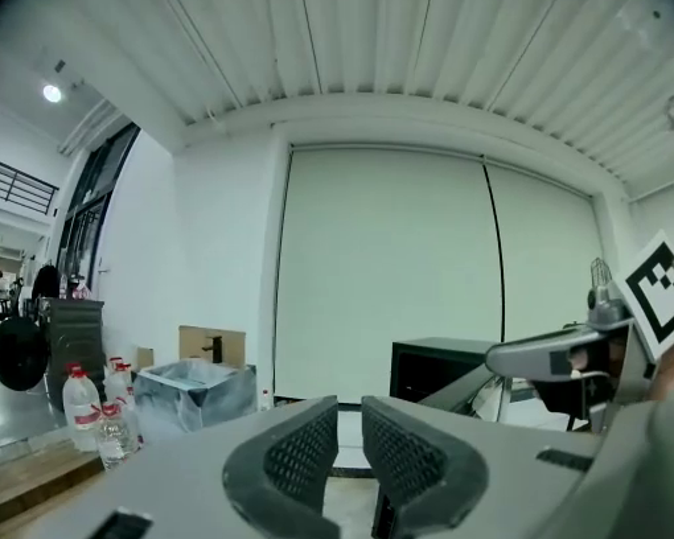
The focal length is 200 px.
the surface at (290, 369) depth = 1.332 metres
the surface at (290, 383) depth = 1.308 metres
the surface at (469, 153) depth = 1.526 metres
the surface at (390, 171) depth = 1.573 metres
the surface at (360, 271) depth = 1.424 metres
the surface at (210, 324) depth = 1.248 metres
